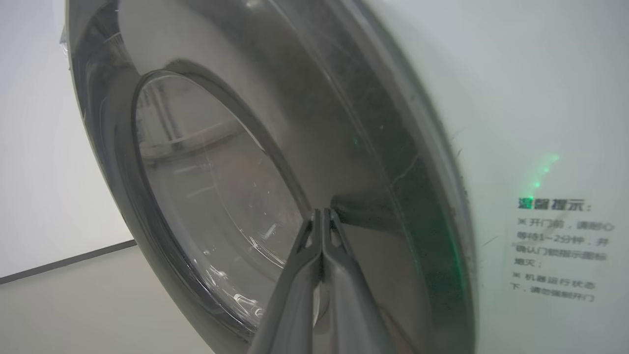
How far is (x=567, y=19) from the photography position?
7.8 cm

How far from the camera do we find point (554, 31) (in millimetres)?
77

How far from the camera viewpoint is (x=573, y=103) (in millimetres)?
87

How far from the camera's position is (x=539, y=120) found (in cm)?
9.3

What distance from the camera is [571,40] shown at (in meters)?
0.08
